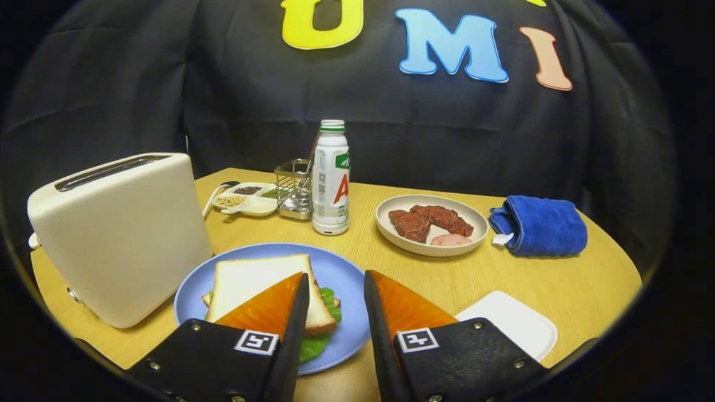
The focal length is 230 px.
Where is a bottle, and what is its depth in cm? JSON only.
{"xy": [330, 175], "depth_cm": 34.3}
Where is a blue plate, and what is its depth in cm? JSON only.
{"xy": [340, 275], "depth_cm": 25.0}
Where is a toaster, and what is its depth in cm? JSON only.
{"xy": [144, 192], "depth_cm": 15.1}
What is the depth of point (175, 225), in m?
0.193
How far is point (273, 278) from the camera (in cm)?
17.9
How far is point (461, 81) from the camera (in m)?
0.542
